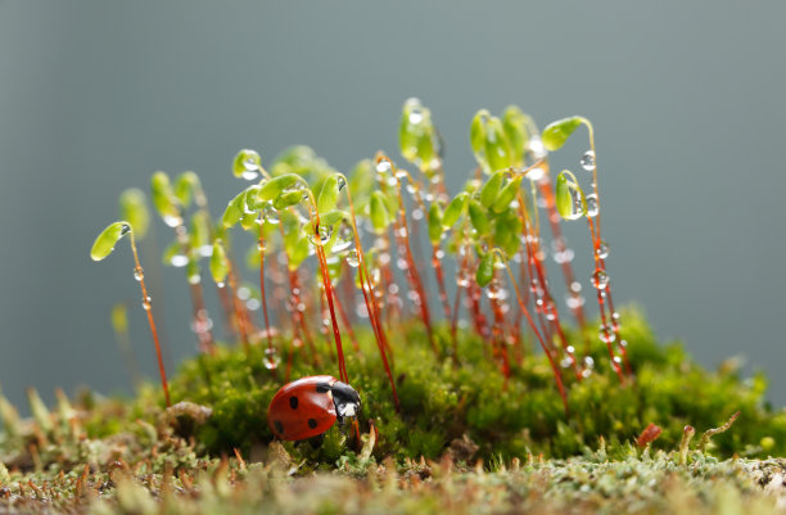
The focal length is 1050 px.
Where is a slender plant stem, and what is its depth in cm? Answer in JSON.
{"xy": [150, 321], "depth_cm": 8.8}
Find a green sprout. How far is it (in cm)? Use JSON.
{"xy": [139, 275], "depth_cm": 8.8}
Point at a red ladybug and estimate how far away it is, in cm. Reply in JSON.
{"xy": [311, 407], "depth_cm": 7.7}
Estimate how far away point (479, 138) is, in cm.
9.4
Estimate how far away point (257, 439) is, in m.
0.09
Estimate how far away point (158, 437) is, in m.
0.09
